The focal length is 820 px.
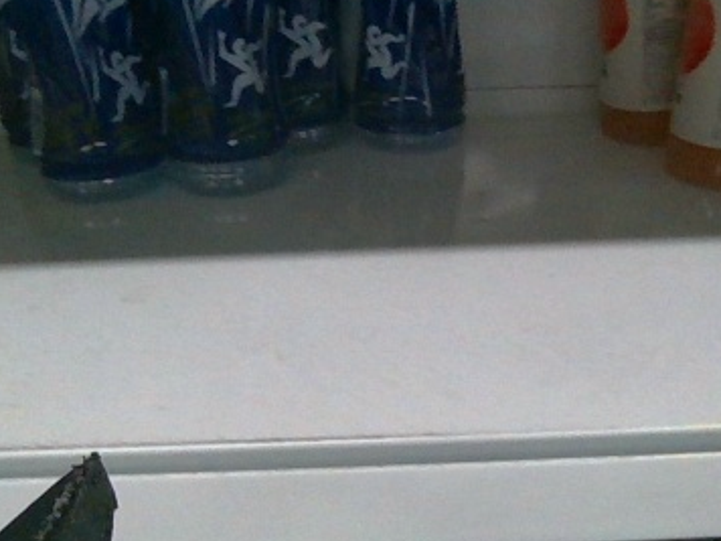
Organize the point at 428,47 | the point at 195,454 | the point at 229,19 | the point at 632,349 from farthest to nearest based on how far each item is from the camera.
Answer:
1. the point at 428,47
2. the point at 229,19
3. the point at 632,349
4. the point at 195,454

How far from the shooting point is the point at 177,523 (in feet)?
0.849

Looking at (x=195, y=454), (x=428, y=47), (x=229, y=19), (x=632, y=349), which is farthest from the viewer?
(x=428, y=47)

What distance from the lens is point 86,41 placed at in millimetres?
403

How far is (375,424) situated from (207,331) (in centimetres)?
8.9

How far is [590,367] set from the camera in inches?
11.43

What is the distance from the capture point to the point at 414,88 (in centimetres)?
47.4

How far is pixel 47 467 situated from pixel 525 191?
283 millimetres

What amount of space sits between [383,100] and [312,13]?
0.063 metres

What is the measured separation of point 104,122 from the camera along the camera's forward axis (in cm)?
42.2

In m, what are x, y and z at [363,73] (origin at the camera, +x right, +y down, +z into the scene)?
(0.002, -0.115, 0.483)

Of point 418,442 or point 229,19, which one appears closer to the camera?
point 418,442

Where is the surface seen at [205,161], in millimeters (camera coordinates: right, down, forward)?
(-81, -57, 429)

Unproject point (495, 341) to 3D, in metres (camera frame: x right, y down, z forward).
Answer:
(0.051, 0.027, 0.308)

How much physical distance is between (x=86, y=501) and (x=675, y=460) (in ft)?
0.708

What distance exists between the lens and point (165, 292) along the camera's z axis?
34.8 centimetres

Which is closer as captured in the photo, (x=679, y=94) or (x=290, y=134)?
(x=679, y=94)

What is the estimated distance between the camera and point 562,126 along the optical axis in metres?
0.529

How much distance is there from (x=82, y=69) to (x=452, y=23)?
7.99 inches

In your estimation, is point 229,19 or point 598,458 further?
point 229,19

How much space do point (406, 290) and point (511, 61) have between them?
25.0 centimetres

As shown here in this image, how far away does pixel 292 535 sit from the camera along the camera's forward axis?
26.3cm

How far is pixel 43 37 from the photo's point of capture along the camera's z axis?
1.319 feet
